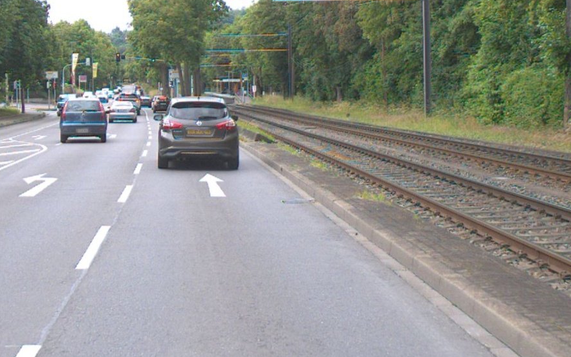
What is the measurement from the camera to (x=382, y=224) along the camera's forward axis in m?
11.8

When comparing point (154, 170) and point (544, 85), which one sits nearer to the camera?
point (154, 170)

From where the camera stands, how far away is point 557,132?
3247 cm

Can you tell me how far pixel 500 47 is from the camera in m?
45.0

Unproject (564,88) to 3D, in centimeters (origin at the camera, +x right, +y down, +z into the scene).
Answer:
(851, -263, 3244)

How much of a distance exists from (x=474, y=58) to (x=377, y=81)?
2034 centimetres

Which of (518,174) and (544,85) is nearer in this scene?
(518,174)

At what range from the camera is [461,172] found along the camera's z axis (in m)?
22.2

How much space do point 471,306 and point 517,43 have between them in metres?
34.3

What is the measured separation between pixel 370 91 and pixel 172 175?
5305 cm

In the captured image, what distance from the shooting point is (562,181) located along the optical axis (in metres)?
19.8

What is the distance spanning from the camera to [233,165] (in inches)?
874

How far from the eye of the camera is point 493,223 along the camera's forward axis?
47.4ft

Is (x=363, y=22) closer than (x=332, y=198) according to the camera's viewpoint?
No

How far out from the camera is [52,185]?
59.9 ft

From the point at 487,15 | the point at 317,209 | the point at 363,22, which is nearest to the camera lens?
the point at 317,209

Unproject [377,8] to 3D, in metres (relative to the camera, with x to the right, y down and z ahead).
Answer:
(5.38, -9.43, 60.69)

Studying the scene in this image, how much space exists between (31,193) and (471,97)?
3225 cm

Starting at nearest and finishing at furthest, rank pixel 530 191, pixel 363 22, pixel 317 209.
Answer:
pixel 317 209 → pixel 530 191 → pixel 363 22

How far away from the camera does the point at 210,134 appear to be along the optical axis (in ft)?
70.9

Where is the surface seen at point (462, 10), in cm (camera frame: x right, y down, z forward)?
(859, -784, 5109)

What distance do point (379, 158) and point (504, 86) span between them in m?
12.3

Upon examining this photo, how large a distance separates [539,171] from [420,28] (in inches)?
1338
